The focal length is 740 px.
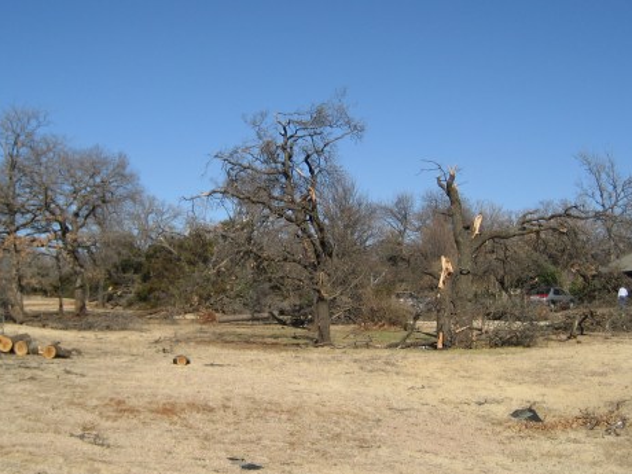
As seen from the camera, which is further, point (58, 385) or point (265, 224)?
point (265, 224)

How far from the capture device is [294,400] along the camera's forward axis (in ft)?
42.2

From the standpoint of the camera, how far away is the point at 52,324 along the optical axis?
28.6 metres

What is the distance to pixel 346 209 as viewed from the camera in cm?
3496

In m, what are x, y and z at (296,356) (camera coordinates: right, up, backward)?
(-0.53, -3.20, -19.68)

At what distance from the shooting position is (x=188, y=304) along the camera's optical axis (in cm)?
3371

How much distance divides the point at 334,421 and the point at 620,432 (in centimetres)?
421

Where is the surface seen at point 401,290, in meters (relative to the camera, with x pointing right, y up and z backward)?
(3.88, -2.43, -33.38)

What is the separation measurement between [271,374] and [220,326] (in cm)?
1655

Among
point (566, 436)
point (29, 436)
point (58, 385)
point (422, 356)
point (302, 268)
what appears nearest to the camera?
point (29, 436)

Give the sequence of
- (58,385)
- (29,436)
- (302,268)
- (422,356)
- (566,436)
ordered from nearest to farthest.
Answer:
(29,436) → (566,436) → (58,385) → (422,356) → (302,268)

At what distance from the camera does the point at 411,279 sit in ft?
113

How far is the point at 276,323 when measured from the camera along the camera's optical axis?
3399 cm

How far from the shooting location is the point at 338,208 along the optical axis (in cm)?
3315

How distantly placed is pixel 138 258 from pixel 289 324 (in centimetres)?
1426

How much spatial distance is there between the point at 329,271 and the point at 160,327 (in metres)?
10.5

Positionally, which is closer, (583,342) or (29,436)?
(29,436)

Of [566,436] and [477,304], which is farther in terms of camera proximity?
[477,304]

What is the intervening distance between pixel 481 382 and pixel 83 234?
2265 cm

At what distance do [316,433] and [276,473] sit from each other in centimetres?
227

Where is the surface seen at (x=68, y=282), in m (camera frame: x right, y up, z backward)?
(-16.28, -2.98, -48.18)

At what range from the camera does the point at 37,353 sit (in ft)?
56.9

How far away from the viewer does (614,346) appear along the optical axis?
19938mm
